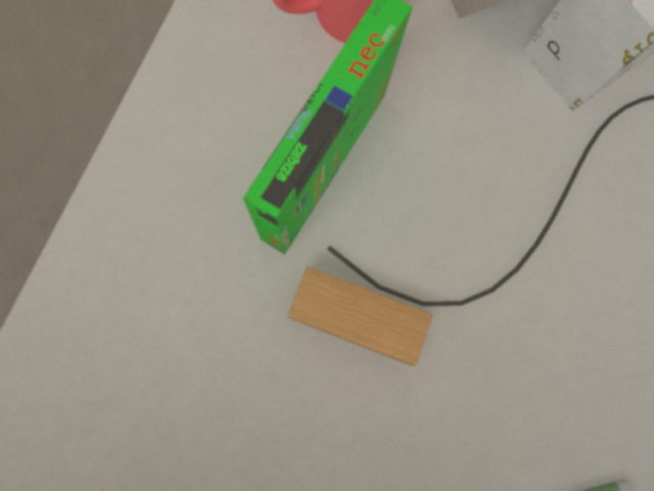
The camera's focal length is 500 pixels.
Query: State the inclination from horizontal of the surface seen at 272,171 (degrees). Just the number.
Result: 0
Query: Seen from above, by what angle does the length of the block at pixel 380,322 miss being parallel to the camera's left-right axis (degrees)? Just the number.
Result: 21
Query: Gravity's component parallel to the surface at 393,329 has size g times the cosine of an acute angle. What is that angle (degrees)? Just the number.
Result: 90
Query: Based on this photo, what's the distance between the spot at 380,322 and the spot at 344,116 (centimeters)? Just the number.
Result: 13.7
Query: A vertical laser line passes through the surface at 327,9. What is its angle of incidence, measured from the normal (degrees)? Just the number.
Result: 90
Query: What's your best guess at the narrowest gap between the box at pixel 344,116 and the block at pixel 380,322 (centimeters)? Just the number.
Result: 1.9
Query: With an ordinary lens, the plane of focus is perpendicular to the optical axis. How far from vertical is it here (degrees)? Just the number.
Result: 79
